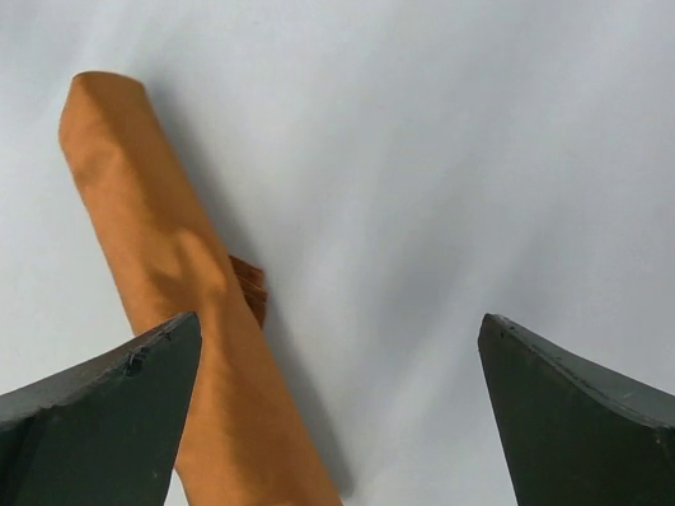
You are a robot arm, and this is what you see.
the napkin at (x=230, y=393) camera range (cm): 22.4
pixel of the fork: Not in this picture
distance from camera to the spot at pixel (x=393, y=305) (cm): 25.9
